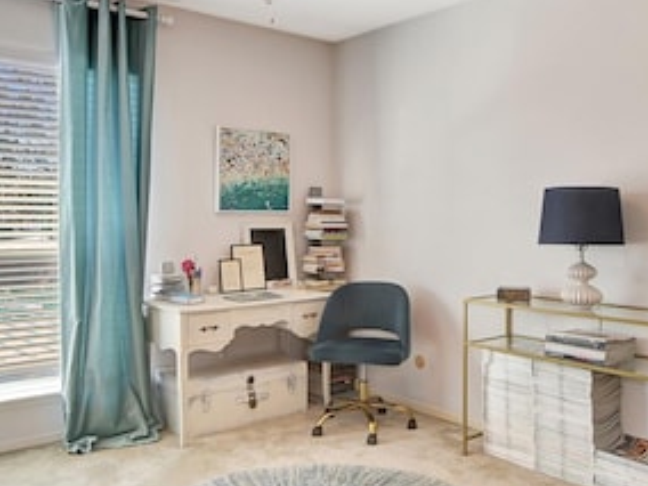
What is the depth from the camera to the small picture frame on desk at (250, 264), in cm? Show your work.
Edge pixels: (248, 244), (248, 291)
True size across the view ≈ 30.5 cm
Size in pixels = 291 - 244 = 47 px
Focal length ≈ 670 px
Depth = focal length * true size / size in pixels = 670 * 30.5 / 47 = 434.8 cm
